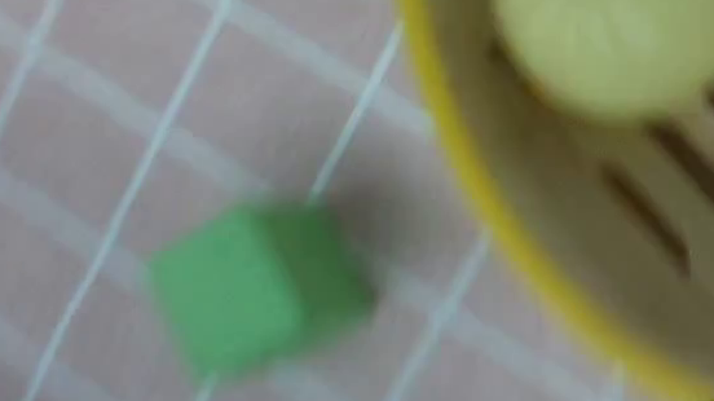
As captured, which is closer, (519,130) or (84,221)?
(519,130)

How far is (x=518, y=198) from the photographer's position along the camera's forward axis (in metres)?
0.228

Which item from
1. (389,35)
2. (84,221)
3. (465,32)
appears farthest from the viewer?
(84,221)

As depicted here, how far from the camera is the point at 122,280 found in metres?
0.334

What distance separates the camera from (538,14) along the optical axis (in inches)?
8.46

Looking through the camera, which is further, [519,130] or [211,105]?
[211,105]

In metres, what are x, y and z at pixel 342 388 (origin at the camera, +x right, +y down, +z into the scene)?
(-0.004, 0.049, 0.310)

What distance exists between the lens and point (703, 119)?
0.777 feet

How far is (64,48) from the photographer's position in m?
0.341

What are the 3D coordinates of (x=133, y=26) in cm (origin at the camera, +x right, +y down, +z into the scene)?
(-5.8, -4.6, 32.8)

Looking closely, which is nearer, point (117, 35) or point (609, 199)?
point (609, 199)

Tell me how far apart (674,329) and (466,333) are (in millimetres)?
74

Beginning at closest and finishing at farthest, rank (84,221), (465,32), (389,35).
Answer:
(465,32) → (389,35) → (84,221)

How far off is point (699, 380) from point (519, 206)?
4.8 cm

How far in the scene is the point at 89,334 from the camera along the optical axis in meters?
0.341

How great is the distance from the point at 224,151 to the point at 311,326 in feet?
0.202

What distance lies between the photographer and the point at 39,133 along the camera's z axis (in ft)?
1.136

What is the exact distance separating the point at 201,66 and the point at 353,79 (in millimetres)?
44

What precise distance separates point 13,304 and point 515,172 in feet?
0.587

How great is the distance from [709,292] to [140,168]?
161 millimetres

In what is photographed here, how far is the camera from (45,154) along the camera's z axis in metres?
0.346

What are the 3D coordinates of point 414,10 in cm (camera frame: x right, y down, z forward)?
(1.1, -3.6, 22.4)

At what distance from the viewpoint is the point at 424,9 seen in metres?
0.224
